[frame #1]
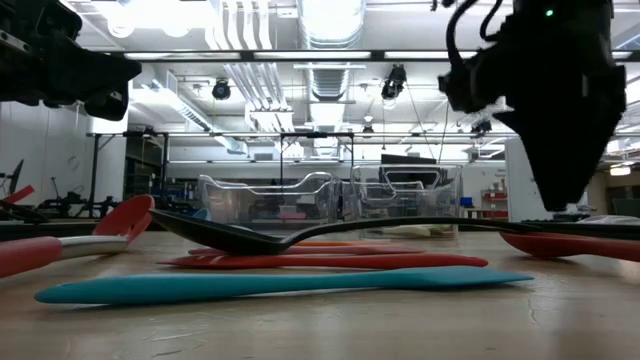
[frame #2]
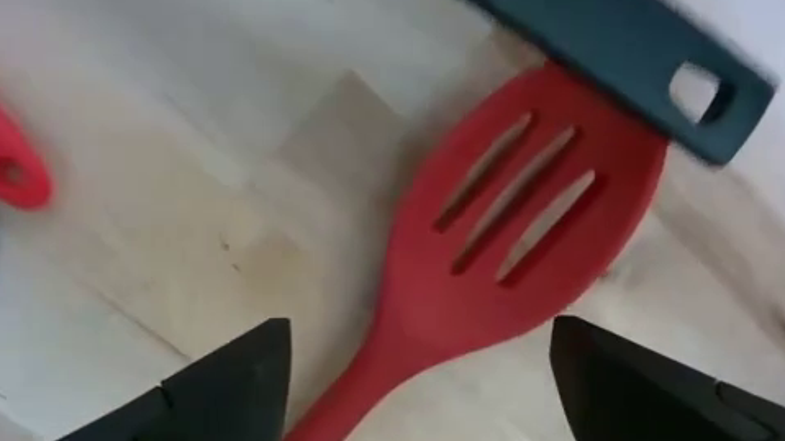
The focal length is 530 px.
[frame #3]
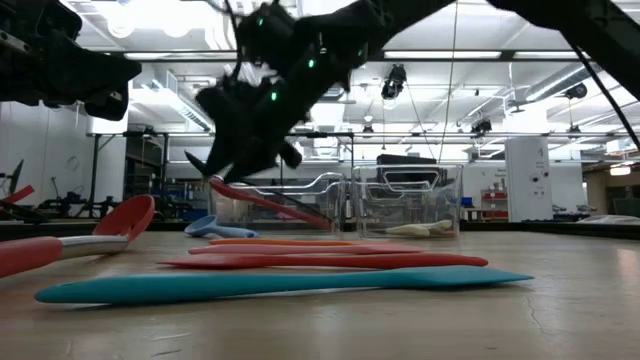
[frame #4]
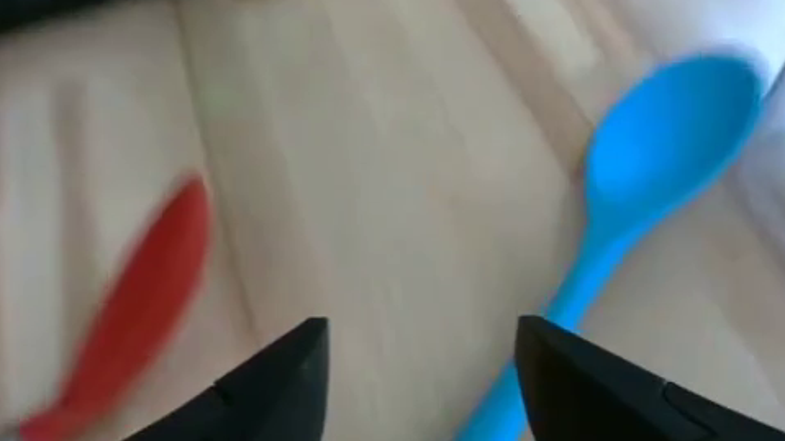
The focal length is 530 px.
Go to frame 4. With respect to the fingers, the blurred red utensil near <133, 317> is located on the left.
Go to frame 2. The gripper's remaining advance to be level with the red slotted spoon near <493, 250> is 0.04 metres.
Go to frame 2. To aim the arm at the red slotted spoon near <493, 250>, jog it 0.02 metres to the right and 0.01 metres up.
